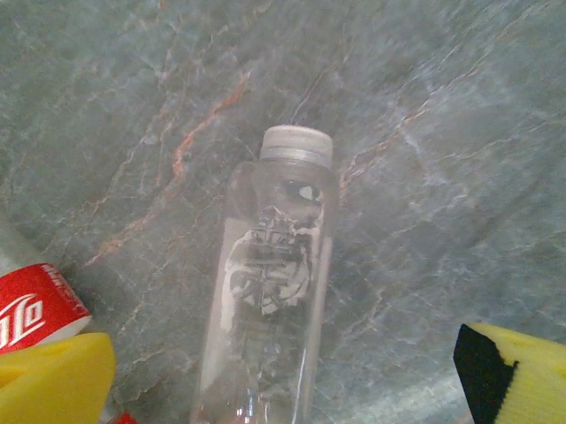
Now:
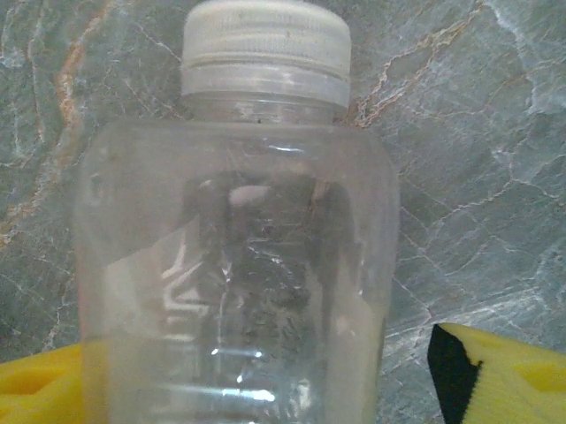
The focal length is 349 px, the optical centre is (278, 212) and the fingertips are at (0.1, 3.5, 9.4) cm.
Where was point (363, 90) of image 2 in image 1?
[342, 168]
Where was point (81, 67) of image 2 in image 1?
[190, 146]
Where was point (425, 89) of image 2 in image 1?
[374, 170]
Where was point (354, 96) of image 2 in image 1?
[338, 171]
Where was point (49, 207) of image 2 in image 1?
[152, 224]
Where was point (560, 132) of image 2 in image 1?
[442, 195]
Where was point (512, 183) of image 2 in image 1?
[420, 220]
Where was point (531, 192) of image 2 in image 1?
[431, 225]
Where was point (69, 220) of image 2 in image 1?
[164, 232]
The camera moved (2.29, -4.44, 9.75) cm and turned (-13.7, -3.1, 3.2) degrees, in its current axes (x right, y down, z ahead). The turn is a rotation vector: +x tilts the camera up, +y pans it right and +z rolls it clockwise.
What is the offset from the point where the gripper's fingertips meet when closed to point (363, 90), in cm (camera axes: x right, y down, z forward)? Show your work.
Match in image 1: (342, 168)
Lens distortion: small, but there's too little parallax to triangulate reliably
Depth by eye ~ 12.3 cm
Right of the camera = (x - centre x) * depth / focal length = (363 - 278) * 12.3 / 349 = 3.0 cm
Down from the camera = (y - centre y) * depth / focal length = (90 - 212) * 12.3 / 349 = -4.3 cm
Offset = (right, down, depth) - fingertips = (3.0, -4.3, 12.3) - (0.1, 3.5, 9.4) = (2.9, -7.8, 2.9) cm
Is that point where the fingertips would close? no
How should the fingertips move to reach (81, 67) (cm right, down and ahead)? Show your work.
Match in image 1: (190, 146)
Lens distortion: small
Corrected for the turn = (190, 146) rotated by (13.7, 3.1, -3.2) degrees = (198, 60)
Shift in x = 198 - 81 = 117 px
Pixels from centre = 198 - 278 = -80 px
Depth = (focal length * move right - pixels from centre * move ahead) / shift = (349 * 2.29 - (-80) * 9.75) / 117 = (799.21 - (-780)) / 117 = 1579.21 / 117 = 13.5 cm
Right of the camera = (x - centre x) * depth / focal length = (81 - 278) * 13.5 / 349 = -7.6 cm
Down from the camera = (y - centre y) * depth / focal length = (67 - 212) * 13.5 / 349 = -5.6 cm
Offset = (right, down, depth) - fingertips = (-7.6, -5.6, 13.5) - (0.1, 3.5, 9.4) = (-7.7, -9.1, 4.1) cm
Is that point where the fingertips would close? no
